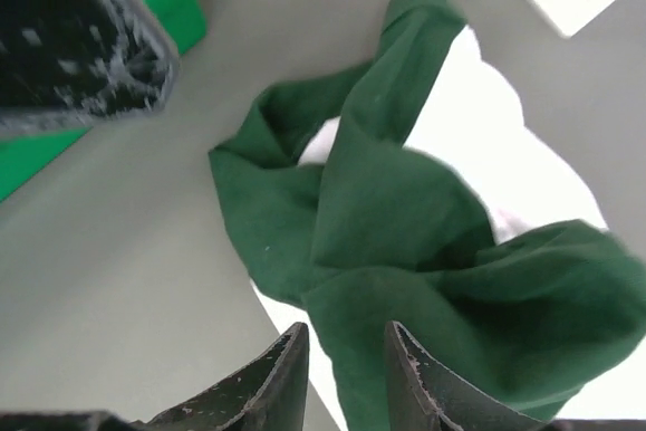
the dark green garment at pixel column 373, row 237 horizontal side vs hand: right
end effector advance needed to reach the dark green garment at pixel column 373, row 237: 5 centimetres
